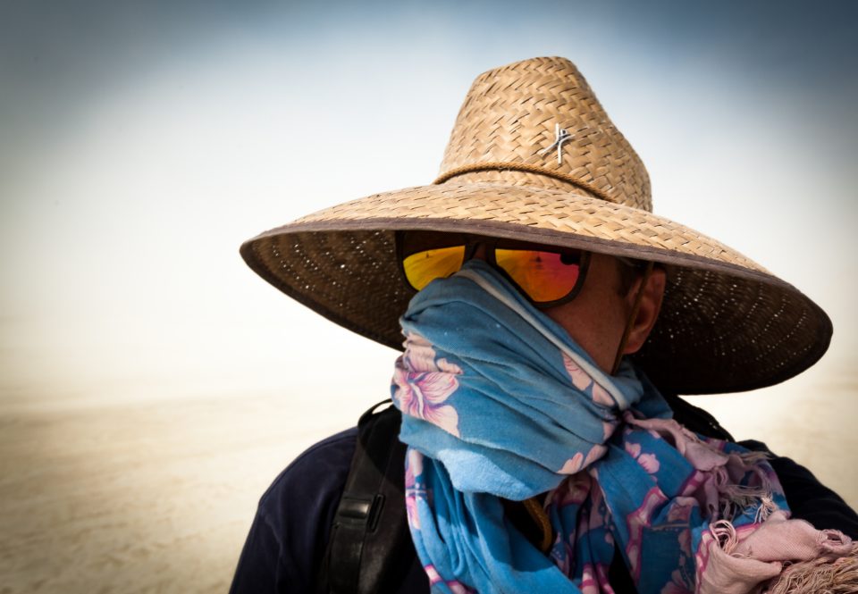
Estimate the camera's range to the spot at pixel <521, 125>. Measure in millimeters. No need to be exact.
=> about 461 mm
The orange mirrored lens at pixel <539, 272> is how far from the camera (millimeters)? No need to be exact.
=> about 429 mm
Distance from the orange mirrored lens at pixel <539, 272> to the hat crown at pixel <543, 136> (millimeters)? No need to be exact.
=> about 105 mm
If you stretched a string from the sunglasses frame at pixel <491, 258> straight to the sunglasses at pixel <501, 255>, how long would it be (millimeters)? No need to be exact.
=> about 8 mm
